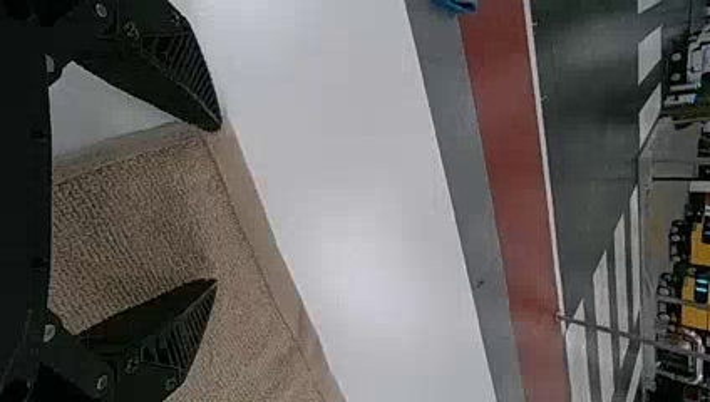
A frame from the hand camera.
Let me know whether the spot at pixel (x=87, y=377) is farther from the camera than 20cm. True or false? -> False.
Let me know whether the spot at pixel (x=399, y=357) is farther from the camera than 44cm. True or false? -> False.
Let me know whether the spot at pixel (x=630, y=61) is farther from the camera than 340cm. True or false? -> True.
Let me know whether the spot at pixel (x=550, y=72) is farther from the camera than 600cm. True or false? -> False.
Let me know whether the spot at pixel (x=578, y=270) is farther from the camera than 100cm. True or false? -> True.
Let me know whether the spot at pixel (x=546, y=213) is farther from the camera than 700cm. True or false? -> False.
